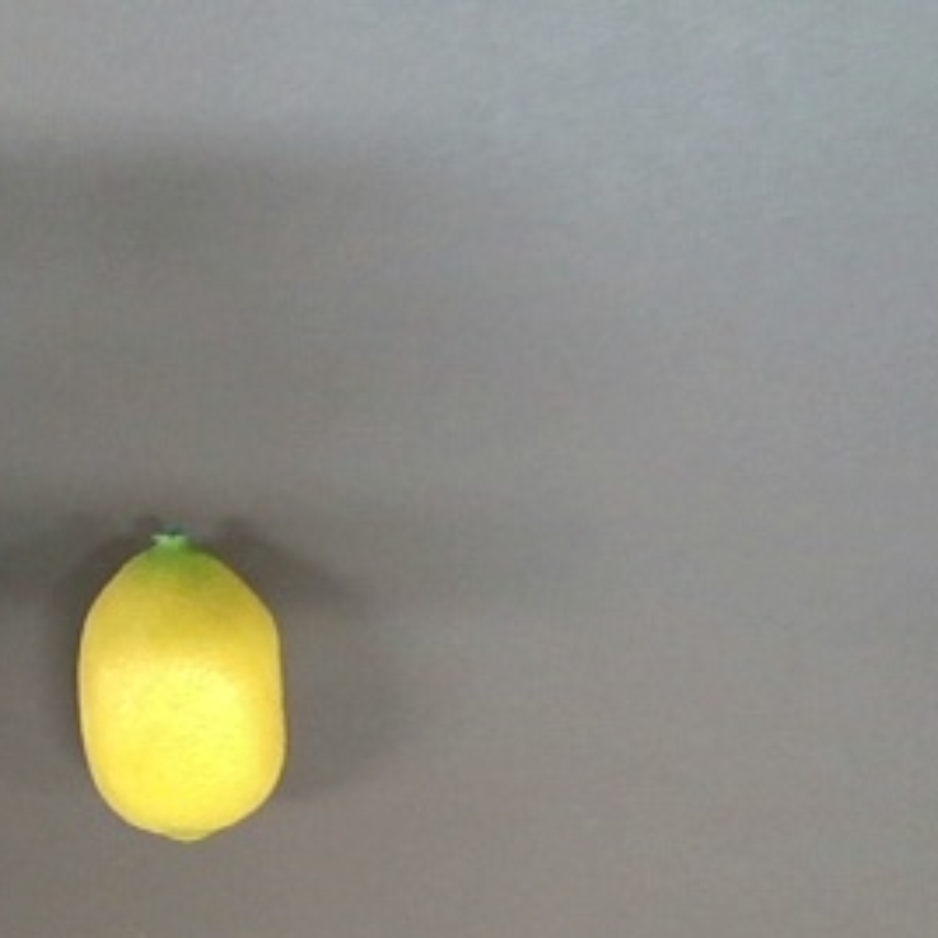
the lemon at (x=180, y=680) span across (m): 0.06
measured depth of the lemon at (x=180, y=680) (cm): 37
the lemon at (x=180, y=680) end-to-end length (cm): 9
